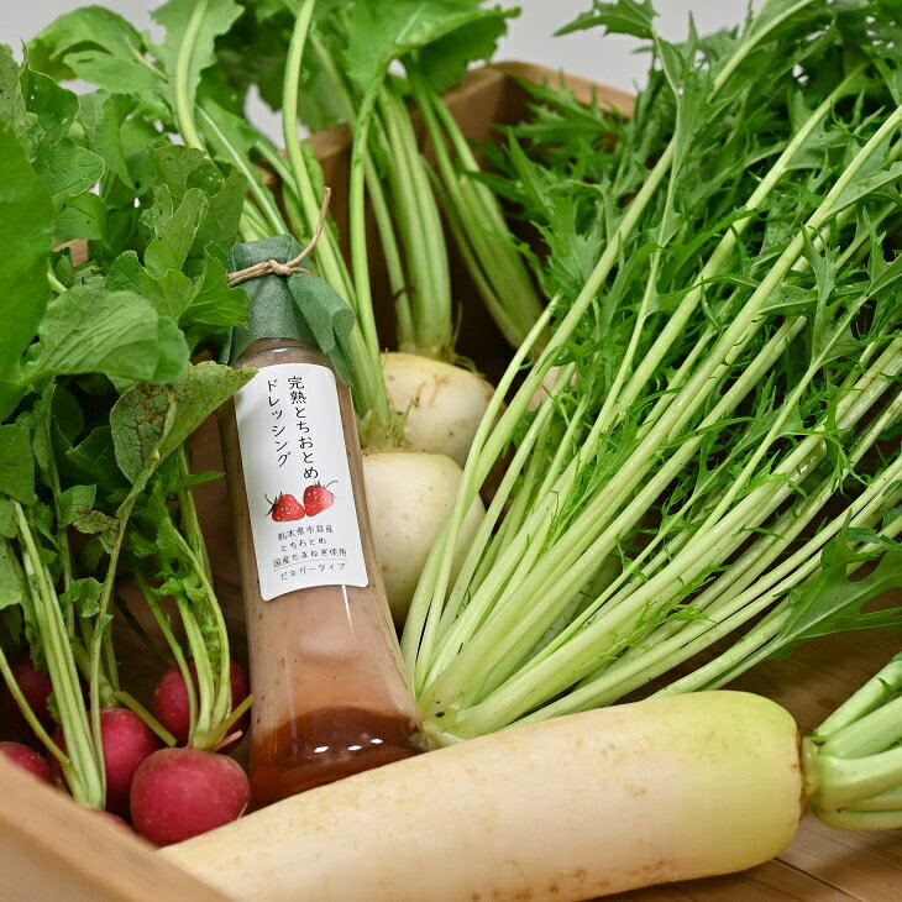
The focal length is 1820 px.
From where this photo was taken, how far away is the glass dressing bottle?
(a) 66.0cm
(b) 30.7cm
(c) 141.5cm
(a) 66.0cm
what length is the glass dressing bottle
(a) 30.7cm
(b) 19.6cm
(b) 19.6cm
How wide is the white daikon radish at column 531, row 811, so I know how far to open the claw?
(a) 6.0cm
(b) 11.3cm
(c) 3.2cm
(a) 6.0cm
